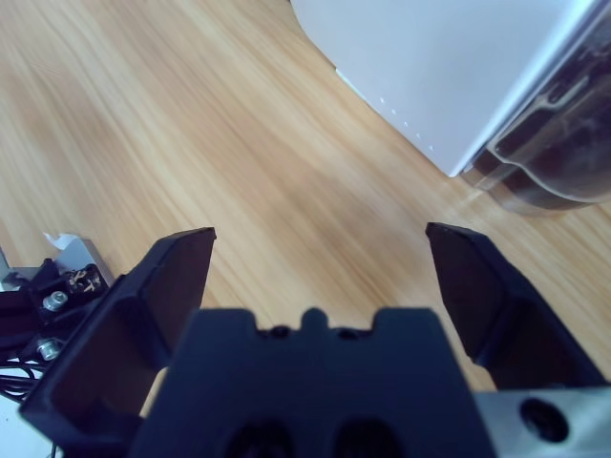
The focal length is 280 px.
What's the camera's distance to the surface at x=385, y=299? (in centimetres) Maybe 21 centimetres.
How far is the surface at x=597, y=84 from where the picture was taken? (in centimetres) I'd say 8 centimetres.
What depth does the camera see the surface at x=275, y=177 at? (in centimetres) Around 23 centimetres.
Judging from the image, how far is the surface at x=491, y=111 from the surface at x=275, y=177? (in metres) It comes to 0.16 metres.
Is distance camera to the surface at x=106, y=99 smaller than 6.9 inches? No.
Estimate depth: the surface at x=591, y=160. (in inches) I'd estimate 4 inches.
